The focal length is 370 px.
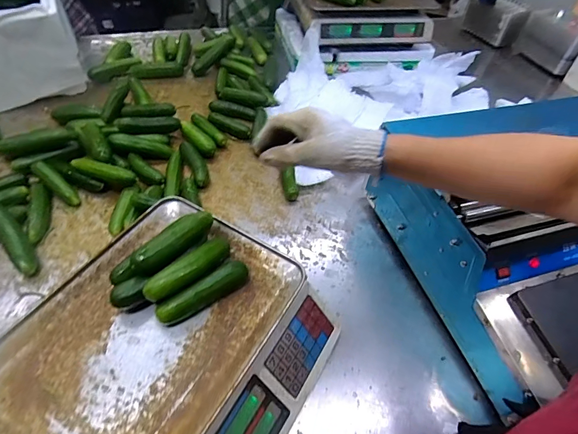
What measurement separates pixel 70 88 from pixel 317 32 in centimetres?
62.3

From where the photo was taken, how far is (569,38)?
1.13 meters

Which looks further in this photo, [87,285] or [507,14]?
[507,14]

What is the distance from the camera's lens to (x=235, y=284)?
46.1 centimetres

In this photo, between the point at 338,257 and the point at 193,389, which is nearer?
the point at 193,389

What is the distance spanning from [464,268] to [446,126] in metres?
0.28

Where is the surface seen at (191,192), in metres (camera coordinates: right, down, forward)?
(-0.182, -0.045, 0.699)

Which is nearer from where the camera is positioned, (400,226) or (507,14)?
(400,226)

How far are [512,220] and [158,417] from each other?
0.48 meters

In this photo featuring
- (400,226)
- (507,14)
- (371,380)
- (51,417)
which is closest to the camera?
(51,417)

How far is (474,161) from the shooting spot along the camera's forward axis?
1.274 feet

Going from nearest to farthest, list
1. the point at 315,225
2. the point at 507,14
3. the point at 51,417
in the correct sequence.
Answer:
the point at 51,417 → the point at 315,225 → the point at 507,14

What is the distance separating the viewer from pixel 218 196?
0.73 meters

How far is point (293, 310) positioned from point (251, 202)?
0.946 feet

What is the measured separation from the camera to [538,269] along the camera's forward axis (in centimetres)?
51.3

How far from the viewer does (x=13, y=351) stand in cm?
40.3

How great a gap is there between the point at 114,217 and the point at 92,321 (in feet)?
0.87

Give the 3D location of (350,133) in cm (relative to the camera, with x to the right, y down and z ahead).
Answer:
(6.5, -8.8, 39.8)

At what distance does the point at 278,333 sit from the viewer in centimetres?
46.5

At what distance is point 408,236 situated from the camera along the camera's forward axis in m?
0.62

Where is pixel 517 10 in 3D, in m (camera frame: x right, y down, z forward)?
(0.714, -0.645, 1.167)

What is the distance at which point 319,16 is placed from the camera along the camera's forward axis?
0.92m

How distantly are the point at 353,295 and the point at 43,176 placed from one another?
60.2cm
